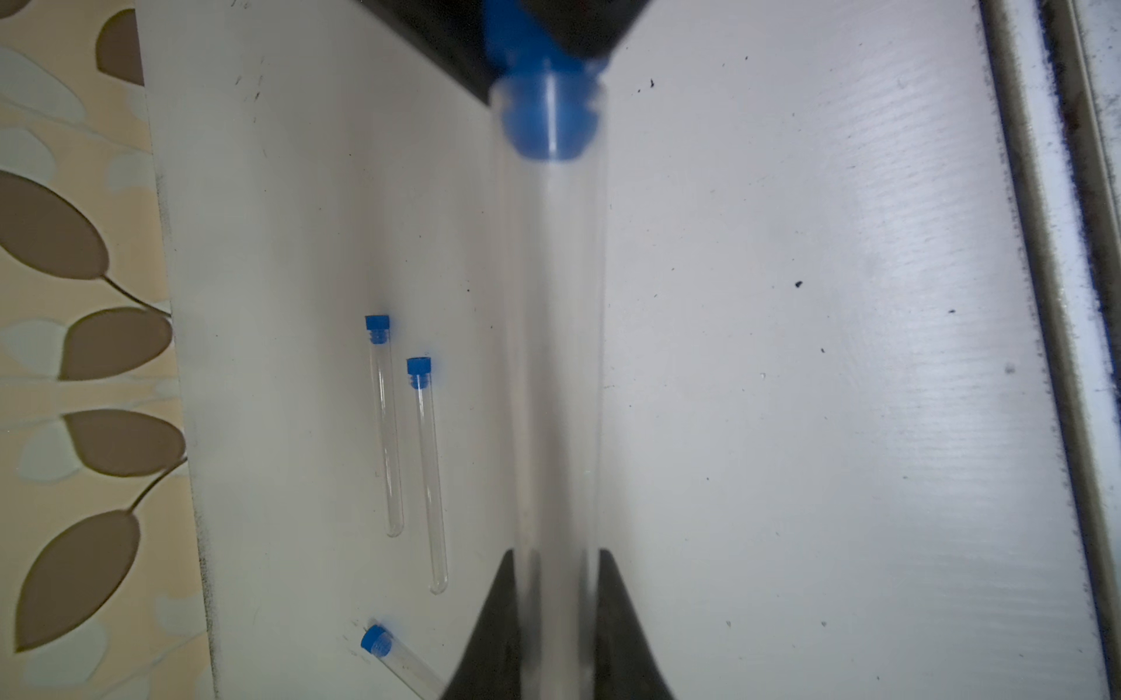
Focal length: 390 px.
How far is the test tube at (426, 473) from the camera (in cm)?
27.0
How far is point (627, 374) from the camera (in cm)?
22.6
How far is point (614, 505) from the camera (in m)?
0.23
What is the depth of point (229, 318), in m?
0.40
